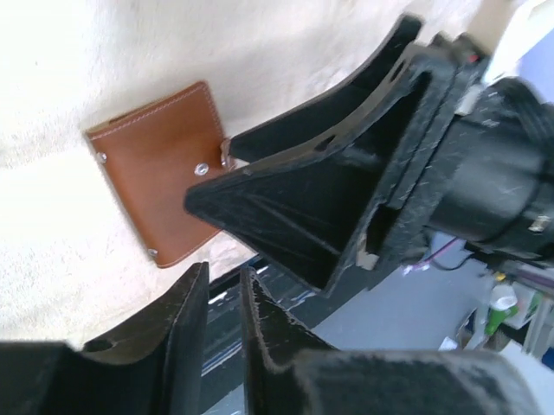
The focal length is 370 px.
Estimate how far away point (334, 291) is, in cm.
41.2
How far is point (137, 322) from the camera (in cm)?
8.6
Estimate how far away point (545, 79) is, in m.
0.55
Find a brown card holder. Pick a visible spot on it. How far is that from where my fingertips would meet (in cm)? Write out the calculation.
Where the fingertips would meet: pixel (223, 271), depth: about 14.8 cm
Brown card holder: pixel (155, 144), depth: about 22.7 cm
Forward = object depth - fingertip depth = 22.7 - 14.8 = 7.9 cm
Right of the fingertips: about -4.6 cm
Down from the fingertips: about -6.4 cm
Total distance = sqrt(forward^2 + right^2 + down^2) = sqrt(7.9^2 + (-4.6)^2 + (-6.4)^2) = 11.2 cm
